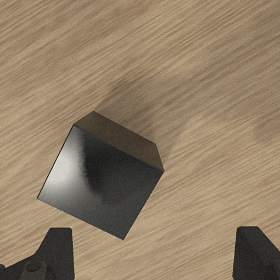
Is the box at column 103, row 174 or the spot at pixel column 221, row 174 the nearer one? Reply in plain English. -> Of the spot at pixel column 221, row 174 and the box at column 103, row 174, the one nearer the lens is the box at column 103, row 174.
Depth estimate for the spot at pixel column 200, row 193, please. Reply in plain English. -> Seen from the camera, the spot at pixel column 200, row 193 lies at a depth of 0.236 meters.
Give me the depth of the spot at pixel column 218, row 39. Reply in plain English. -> The spot at pixel column 218, row 39 has a depth from the camera of 0.208 meters.
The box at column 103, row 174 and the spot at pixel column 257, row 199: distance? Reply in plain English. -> Measured in 3D, the distance from the box at column 103, row 174 to the spot at pixel column 257, row 199 is 0.156 meters.
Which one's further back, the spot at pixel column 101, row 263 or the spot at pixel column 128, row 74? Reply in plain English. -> Of the spot at pixel column 101, row 263 and the spot at pixel column 128, row 74, the one sitting further away is the spot at pixel column 101, row 263.
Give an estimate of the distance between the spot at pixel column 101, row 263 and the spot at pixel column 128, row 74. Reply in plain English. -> The real-world distance between the spot at pixel column 101, row 263 and the spot at pixel column 128, row 74 is approximately 0.179 meters.
